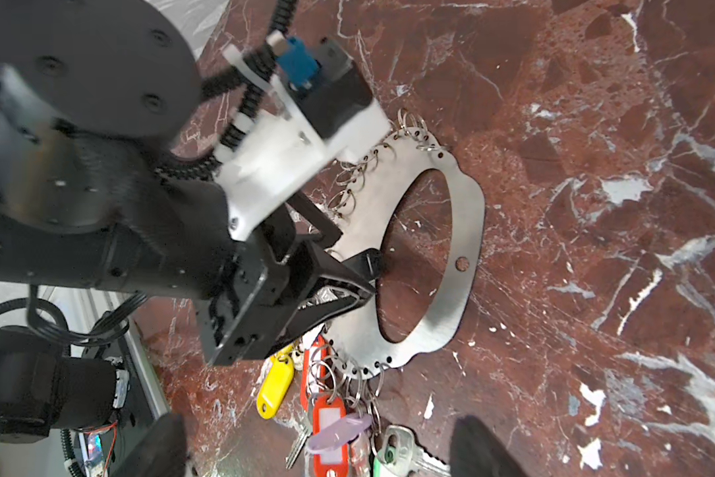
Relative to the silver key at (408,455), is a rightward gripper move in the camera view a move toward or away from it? toward
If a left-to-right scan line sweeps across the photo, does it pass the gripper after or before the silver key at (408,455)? before
